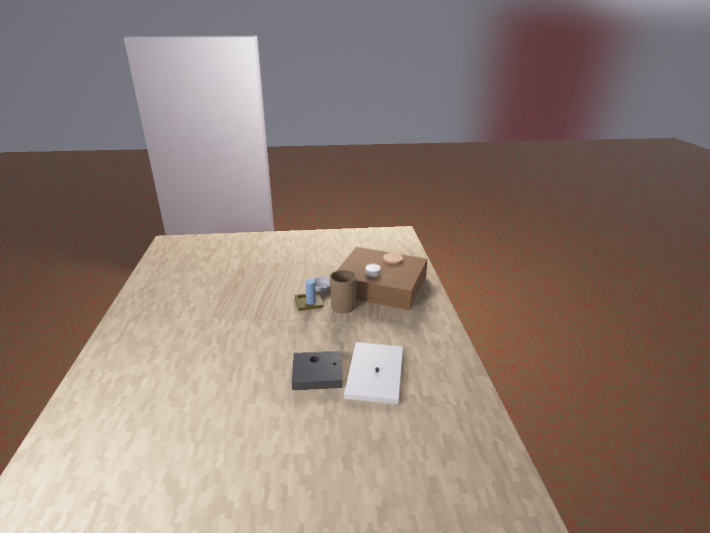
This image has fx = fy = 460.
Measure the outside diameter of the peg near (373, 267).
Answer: 37 millimetres
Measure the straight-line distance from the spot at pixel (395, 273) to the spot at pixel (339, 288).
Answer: 164 millimetres
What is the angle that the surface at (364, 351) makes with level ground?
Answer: 0 degrees
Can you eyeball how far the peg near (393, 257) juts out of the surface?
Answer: 7 millimetres
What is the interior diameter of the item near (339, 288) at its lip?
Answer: 55 millimetres
